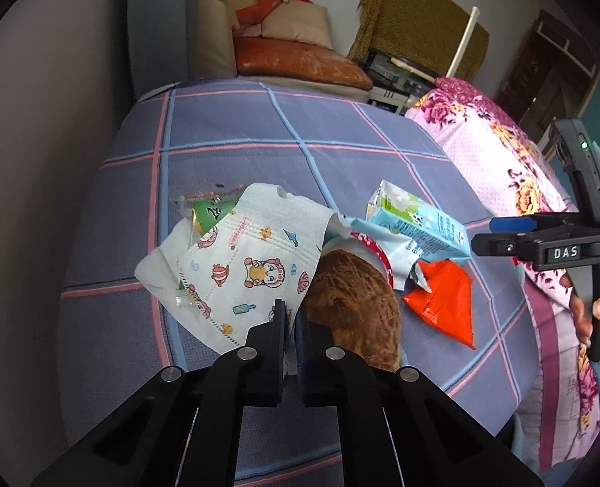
Q1. What's the range from the camera to pixel (445, 420)?
A: 1.8 inches
B: 0.6 inches
C: 0.9 inches
D: 1.3 inches
A1. A

Q2. From the camera, how far is pixel (262, 128)?
A: 2.0 inches
B: 6.4 inches
C: 11.4 inches
D: 3.6 inches
A2. C

Q3. How far does the camera sit from pixel (431, 312)?
A: 2.9 inches
B: 6.4 inches
A3. B

